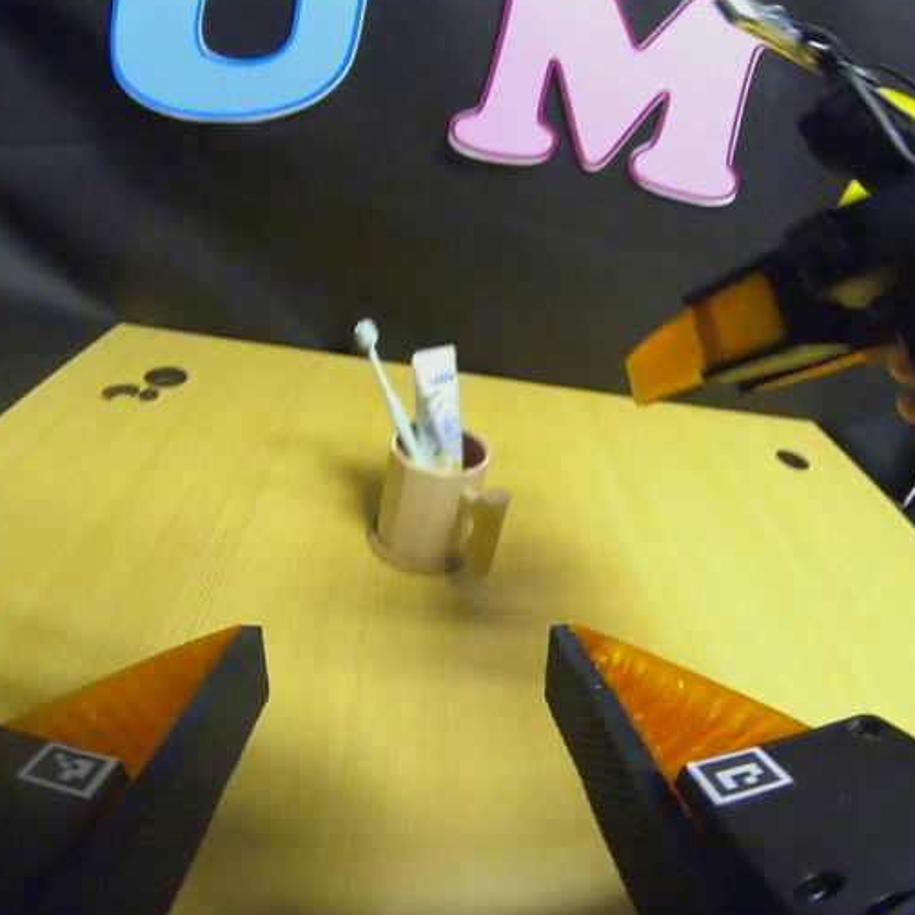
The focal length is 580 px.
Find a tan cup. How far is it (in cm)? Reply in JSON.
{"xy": [436, 529], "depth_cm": 43.2}
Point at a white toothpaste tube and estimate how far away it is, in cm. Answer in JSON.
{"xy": [436, 362], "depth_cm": 43.8}
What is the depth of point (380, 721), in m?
0.302
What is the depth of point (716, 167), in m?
0.580
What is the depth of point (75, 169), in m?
0.567
